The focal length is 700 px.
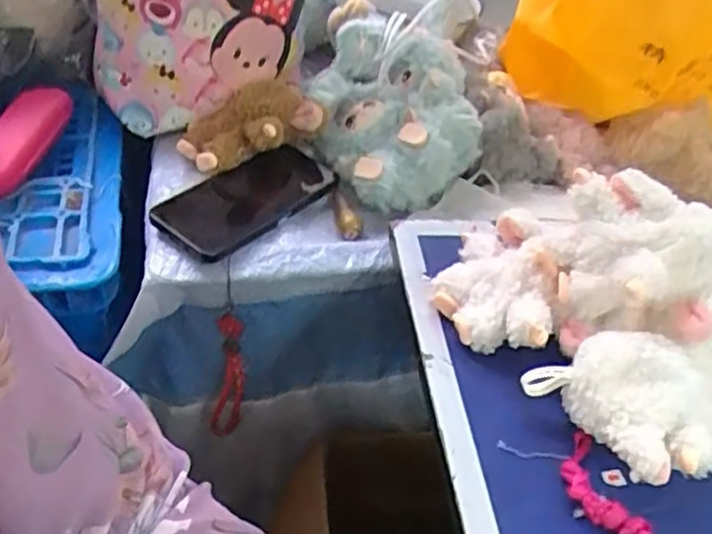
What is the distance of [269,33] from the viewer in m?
0.645

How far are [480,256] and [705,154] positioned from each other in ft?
0.889

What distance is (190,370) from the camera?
2.092 ft

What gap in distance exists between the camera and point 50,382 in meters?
0.276

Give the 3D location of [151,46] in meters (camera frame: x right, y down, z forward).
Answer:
(-0.178, -0.192, 0.610)

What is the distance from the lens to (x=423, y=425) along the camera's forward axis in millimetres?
715

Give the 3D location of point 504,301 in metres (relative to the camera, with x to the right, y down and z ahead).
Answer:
(0.102, 0.024, 0.483)

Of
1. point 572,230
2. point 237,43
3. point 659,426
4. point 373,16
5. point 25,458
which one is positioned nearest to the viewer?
point 25,458

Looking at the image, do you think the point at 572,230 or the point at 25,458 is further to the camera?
the point at 572,230

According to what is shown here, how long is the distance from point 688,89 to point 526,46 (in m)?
0.171

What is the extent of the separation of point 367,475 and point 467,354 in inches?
12.14

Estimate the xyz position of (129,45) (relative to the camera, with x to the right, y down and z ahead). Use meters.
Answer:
(-0.199, -0.195, 0.616)

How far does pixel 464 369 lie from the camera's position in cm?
47.7

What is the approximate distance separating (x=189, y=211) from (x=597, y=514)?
506 millimetres

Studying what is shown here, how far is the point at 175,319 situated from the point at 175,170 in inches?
5.43

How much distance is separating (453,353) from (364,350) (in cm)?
16.2

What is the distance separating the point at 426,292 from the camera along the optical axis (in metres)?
0.512

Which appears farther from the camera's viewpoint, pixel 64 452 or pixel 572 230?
pixel 572 230

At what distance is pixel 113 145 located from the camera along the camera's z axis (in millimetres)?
648

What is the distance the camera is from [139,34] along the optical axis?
23.93 inches

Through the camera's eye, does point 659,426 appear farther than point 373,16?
No

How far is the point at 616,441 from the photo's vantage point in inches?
15.85

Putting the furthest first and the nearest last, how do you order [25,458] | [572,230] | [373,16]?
[373,16], [572,230], [25,458]
